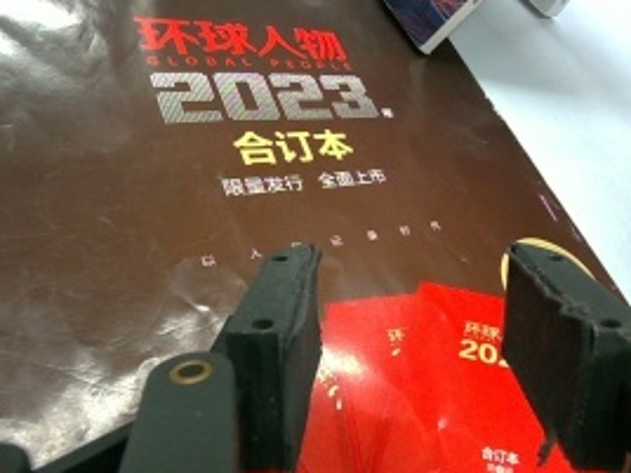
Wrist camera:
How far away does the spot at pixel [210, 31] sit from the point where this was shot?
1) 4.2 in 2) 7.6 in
2
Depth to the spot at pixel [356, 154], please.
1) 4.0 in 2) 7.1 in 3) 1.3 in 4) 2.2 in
2
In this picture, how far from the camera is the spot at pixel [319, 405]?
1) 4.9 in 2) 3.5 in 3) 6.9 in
1
